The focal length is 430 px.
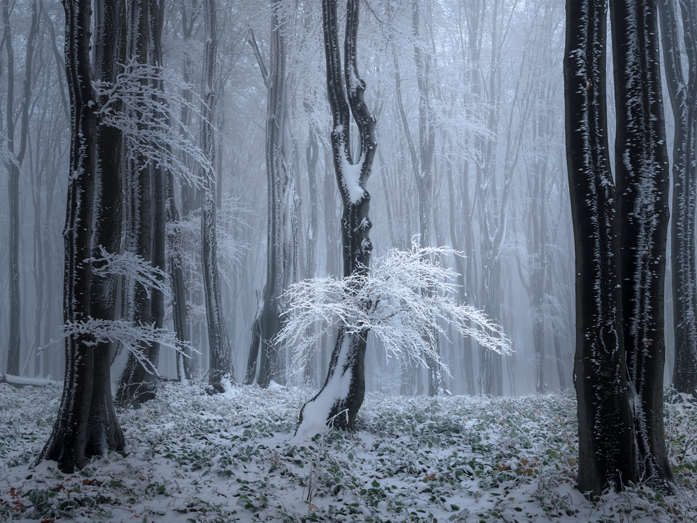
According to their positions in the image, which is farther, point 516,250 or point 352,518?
point 516,250

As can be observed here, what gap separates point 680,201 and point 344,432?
7.71 metres

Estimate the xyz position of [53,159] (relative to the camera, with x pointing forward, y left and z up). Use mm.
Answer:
(24196, 16405, 5688)

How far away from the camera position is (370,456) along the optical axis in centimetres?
615

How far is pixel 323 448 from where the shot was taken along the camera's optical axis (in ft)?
19.9

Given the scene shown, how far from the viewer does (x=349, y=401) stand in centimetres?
705

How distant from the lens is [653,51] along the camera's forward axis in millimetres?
4484

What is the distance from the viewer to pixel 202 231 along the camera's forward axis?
1198 cm

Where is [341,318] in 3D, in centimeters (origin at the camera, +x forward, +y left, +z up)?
(669, 11, -89)

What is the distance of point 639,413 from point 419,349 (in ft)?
10.4

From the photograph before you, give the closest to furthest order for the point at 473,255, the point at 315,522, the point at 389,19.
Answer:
the point at 315,522 → the point at 389,19 → the point at 473,255

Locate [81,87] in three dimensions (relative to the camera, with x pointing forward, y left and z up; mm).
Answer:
(5165, 3174, 2071)

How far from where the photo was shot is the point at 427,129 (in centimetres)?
1573

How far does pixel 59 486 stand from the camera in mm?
4361

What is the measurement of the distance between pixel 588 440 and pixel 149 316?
326 inches

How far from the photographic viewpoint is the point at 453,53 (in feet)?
66.5

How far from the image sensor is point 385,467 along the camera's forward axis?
569 centimetres

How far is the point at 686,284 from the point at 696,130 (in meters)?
3.16

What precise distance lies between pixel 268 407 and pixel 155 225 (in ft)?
16.7

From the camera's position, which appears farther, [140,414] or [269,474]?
[140,414]

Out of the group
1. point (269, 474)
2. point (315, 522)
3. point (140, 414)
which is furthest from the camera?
point (140, 414)

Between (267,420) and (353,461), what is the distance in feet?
8.61
